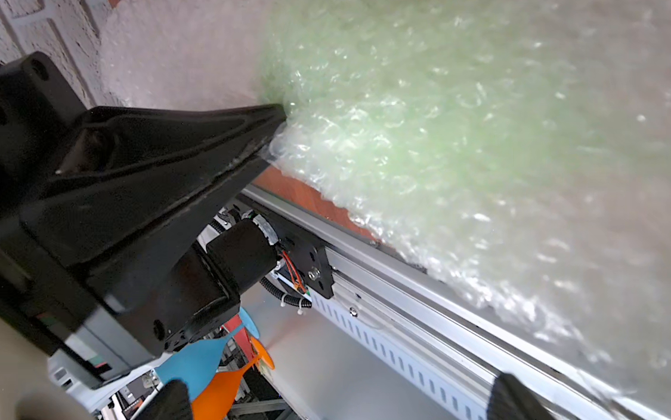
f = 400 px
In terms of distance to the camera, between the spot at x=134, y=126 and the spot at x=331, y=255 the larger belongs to the spot at x=331, y=255.
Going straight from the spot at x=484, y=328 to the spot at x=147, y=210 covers 21.8 cm.
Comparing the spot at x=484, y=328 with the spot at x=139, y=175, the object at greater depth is the spot at x=484, y=328.
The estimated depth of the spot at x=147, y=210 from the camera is 13.4 cm.
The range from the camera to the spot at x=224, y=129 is 14.4 cm.
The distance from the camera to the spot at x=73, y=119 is 15.8 cm.
